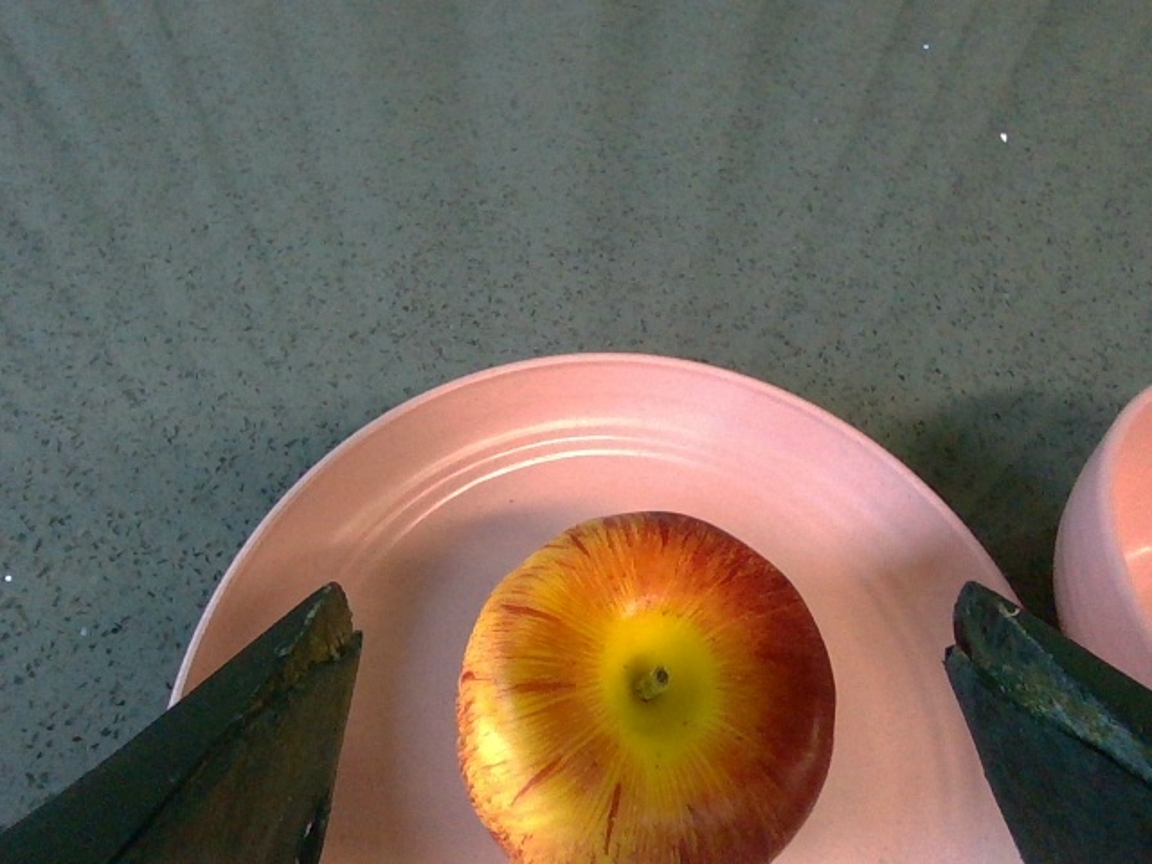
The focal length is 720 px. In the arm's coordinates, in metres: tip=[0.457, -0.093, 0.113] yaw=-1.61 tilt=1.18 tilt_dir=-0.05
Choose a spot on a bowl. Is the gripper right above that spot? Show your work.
Bowl: at (1102, 567)
Where the gripper would land: (621, 652)
Gap right in the picture ≈ 0.106 m
Gap up in the picture ≈ 0.028 m
Picture right, in the arm's axes = (cos(yaw), sin(yaw)) = (cos(-1.61), sin(-1.61)) = (-0.039, -0.999)
Picture up, in the arm's axes = (-sin(yaw), cos(yaw)) = (0.999, -0.039)
Move = gap right × picture right + gap up × picture up = 0.106 × (-0.039, -0.999) + 0.028 × (0.999, -0.039) = (0.024, -0.107) m
New position = tip + move = (0.457, -0.093) + (0.024, -0.107) = (0.481, -0.200) m
Distance to move = √(0.024² + (-0.107)²) = 0.110 m
Lined up (within 0.02 m)? 0.110 ≥ 0.02, so no
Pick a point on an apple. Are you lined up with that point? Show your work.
Apple: at (645, 702)
Where the gripper would land: (621, 652)
Gap right in the picture ≈ 0.004 m
Gap up in the picture ≈ -0.007 m
Picture right, in the arm's axes = (cos(yaw), sin(yaw)) = (cos(-1.61), sin(-1.61)) = (-0.039, -0.999)
Picture up, in the arm's axes = (-sin(yaw), cos(yaw)) = (0.999, -0.039)
Move = gap right × picture right + gap up × picture up = 0.004 × (-0.039, -0.999) + (-0.007) × (0.999, -0.039) = (-0.007, -0.004) m
New position = tip + move = (0.457, -0.093) + (-0.007, -0.004) = (0.450, -0.097) m
Distance to move = √((-0.007)² + (-0.004)²) = 0.008 m
Lined up (within 0.02 m)? 0.008 < 0.02, so yes
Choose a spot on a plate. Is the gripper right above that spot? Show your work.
Plate: at (454, 485)
Where the gripper would land: (621, 652)
Gap right in the picture ≈ -0.039 m
Gap up in the picture ≈ 0.068 m
Picture right, in the arm's axes = (cos(yaw), sin(yaw)) = (cos(-1.61), sin(-1.61)) = (-0.039, -0.999)
Picture up, in the arm's axes = (-sin(yaw), cos(yaw)) = (0.999, -0.039)
Move = gap right × picture right + gap up × picture up = -0.039 × (-0.039, -0.999) + 0.068 × (0.999, -0.039) = (0.069, 0.036) m
New position = tip + move = (0.457, -0.093) + (0.069, 0.036) = (0.526, -0.057) m
Distance to move = √(0.069² + 0.036²) = 0.078 m
Lined up (within 0.02 m)? 0.078 ≥ 0.02, so no
